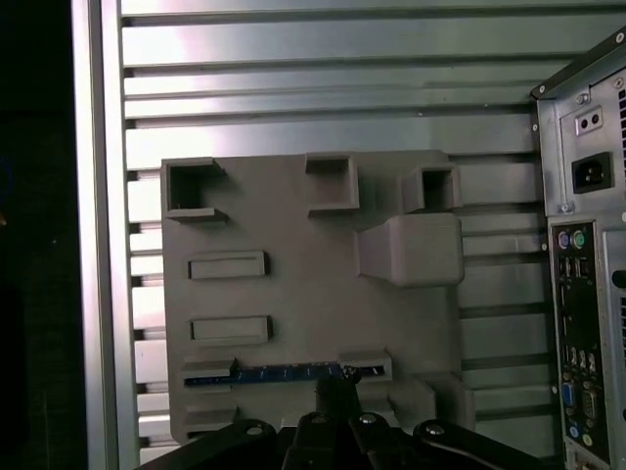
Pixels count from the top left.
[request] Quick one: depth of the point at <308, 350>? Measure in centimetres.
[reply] 28.5
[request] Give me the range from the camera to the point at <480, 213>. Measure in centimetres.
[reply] 30.2
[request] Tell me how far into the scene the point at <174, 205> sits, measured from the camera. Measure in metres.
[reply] 0.254
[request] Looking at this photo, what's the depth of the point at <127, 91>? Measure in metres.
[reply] 0.294
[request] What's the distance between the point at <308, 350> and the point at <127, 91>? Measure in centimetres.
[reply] 23.9
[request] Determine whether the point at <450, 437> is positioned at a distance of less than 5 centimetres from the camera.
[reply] nope
